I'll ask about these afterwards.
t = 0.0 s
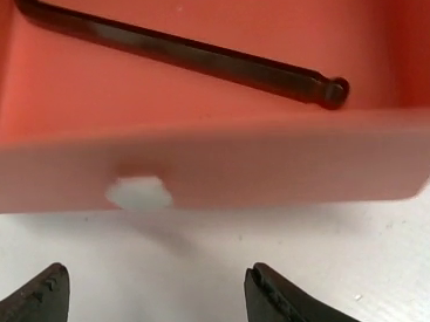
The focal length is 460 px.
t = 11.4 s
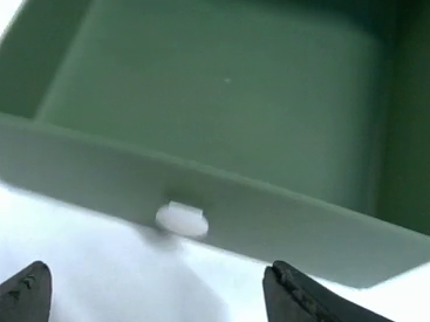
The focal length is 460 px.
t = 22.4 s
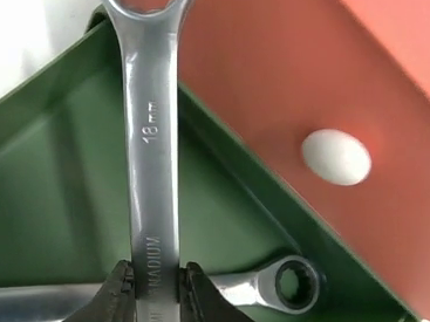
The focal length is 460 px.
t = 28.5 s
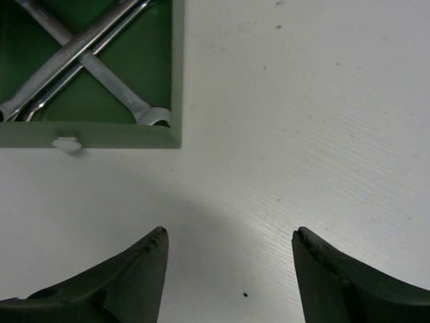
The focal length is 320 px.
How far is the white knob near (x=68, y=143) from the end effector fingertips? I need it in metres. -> The fingertips are 0.179 m from the white knob near (x=68, y=143).
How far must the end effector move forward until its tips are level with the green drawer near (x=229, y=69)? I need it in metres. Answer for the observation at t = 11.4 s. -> 0.146 m forward.
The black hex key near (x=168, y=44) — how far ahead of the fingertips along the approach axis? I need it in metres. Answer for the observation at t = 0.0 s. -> 0.106 m in the pointing direction.
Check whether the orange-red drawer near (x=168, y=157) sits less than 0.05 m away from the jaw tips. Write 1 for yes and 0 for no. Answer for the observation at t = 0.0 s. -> 1
